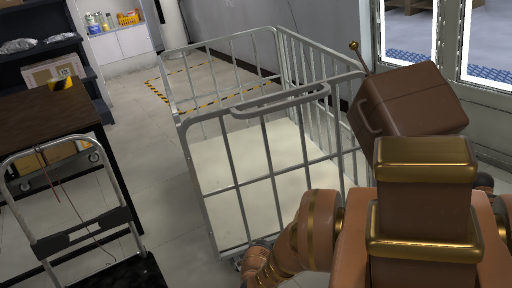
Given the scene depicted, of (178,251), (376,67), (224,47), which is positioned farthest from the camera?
(224,47)

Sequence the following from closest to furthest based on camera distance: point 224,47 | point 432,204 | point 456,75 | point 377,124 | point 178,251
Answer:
point 432,204 < point 377,124 < point 178,251 < point 456,75 < point 224,47

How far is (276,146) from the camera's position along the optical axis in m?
2.621

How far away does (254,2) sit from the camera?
3.961 meters

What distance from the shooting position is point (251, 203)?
2.120m

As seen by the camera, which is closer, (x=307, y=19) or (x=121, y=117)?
(x=307, y=19)

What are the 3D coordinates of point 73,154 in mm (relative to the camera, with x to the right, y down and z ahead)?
(-1412, 81, 3093)

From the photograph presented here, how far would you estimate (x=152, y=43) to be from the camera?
551.3 cm

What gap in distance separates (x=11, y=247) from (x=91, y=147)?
3.168ft

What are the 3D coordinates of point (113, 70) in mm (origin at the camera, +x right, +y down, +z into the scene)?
(-1924, -992, 5397)

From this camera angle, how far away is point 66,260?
214.7cm

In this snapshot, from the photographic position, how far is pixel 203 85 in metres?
4.505

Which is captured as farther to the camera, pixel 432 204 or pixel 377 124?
pixel 377 124

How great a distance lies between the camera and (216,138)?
9.455 feet

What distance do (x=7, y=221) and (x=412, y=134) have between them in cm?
283.2

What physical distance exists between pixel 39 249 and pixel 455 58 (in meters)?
2.325

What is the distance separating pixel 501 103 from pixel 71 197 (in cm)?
277.5

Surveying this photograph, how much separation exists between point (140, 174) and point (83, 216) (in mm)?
509

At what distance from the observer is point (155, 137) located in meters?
3.481

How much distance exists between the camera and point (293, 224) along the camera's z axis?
0.977 meters

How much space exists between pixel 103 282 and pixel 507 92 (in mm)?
2217

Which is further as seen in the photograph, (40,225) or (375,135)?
(40,225)

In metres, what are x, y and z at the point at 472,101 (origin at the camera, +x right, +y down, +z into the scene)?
(1.247, -0.245, 2.302)
